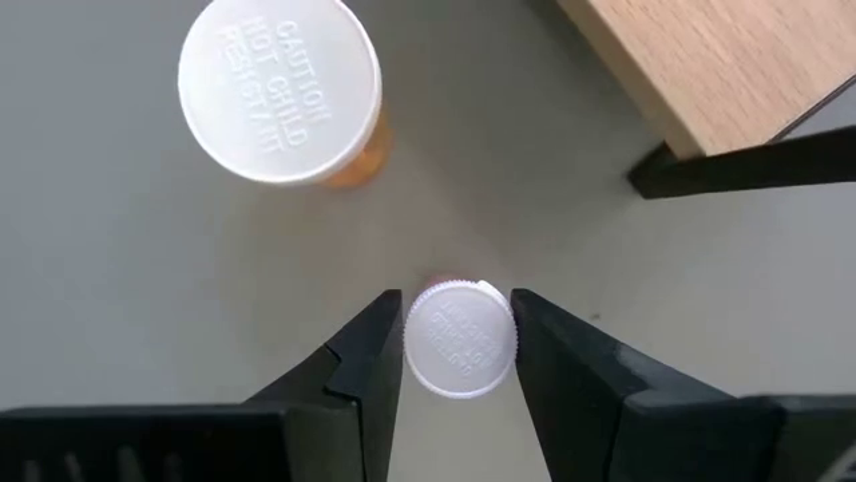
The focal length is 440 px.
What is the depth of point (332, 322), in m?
0.167
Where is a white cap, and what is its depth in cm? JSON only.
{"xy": [459, 340], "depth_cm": 10.2}
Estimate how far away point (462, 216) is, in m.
0.169
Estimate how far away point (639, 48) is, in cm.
11.5
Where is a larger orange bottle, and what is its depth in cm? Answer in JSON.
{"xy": [280, 93], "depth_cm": 9.4}
